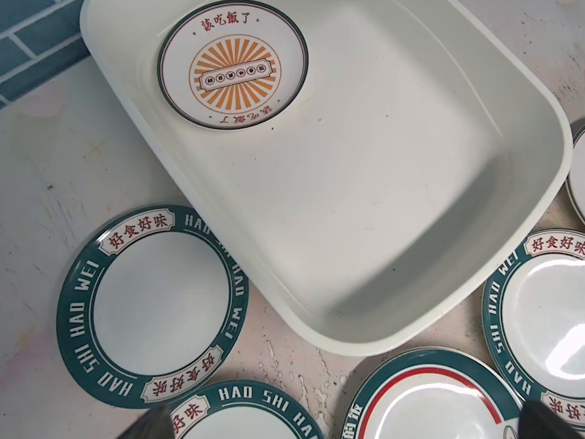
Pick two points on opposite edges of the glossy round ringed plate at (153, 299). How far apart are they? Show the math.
True span ≈ 18.0 cm
Edges: (92, 239), (203, 383)
Apparent span = √((203 - 92)² + (383 - 239)²) = 182 px
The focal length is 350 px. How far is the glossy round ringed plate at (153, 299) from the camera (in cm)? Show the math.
Depth = focal length · true span / apparent span = 350 · 18.0 / 182 = 34.6 cm
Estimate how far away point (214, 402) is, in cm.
32.5
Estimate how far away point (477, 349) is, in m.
0.361
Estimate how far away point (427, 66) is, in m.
0.430
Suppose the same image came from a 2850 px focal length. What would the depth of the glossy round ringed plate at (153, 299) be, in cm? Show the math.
Depth = focal length · true span / apparent span = 2850 · 18.0 / 182 = 281.9 cm
